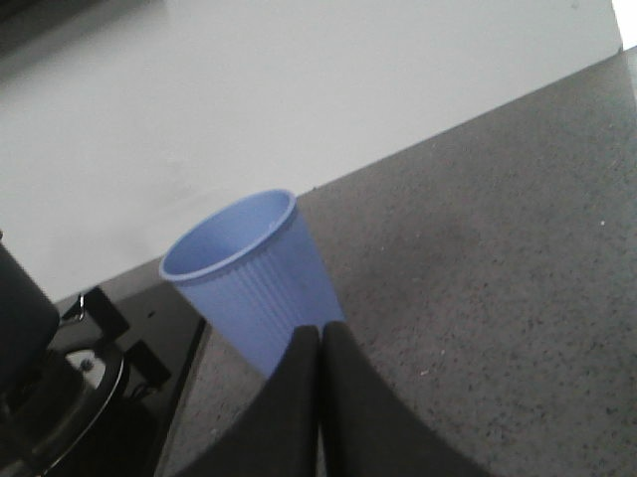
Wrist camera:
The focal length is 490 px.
The pale blue ribbed plastic cup seen at 249,267 lies at roughly twenty-three centimetres from the camera.
The side offset from the fingertips to the pale blue ribbed plastic cup seen at 249,267 works out to three centimetres left.
